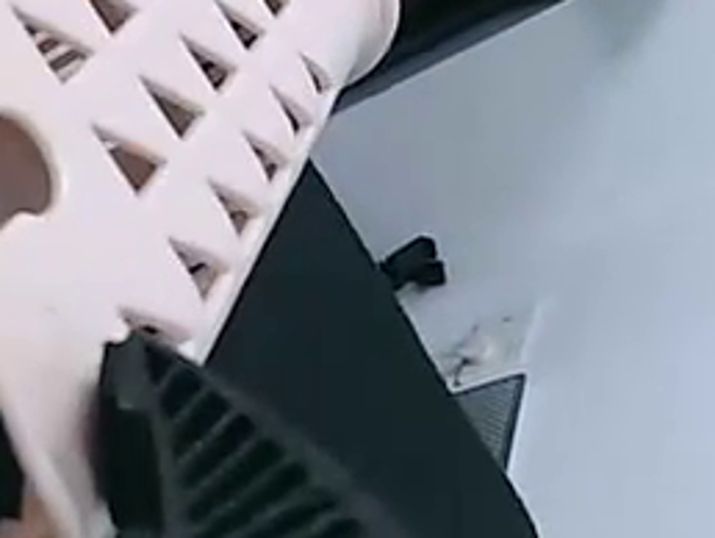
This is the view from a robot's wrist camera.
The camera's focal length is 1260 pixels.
Who's closer to the camera, the spot at (594, 528) or the spot at (544, 231)?
The spot at (594, 528)
Report the depth value at the spot at (580, 300).
Approximately 1.27 meters
Camera distance of the spot at (458, 325)?
Approximately 1.35 meters
what's the real distance the spot at (558, 275) to the spot at (544, 231)
Approximately 0.07 meters
depth from camera for the spot at (442, 281)
Approximately 1.42 meters
Tell me the distance between the spot at (442, 281) and the spot at (583, 42).
Approximately 0.33 meters
What's the depth to the spot at (558, 275)?
Approximately 1.32 meters
Let me know whether the spot at (583, 42) is farther from the camera than 1 meter. Return a boolean.
True
